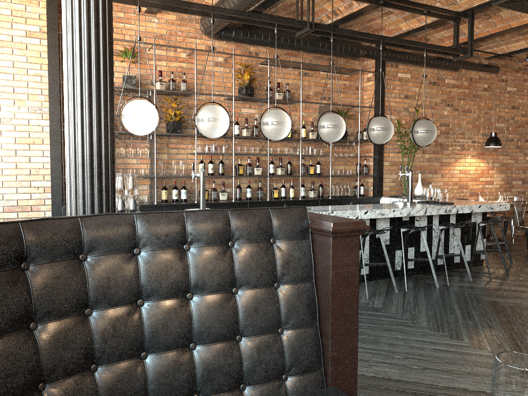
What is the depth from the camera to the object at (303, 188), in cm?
732.3
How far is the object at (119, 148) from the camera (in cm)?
608.1
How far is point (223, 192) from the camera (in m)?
6.623
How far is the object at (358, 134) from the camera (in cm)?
776.4
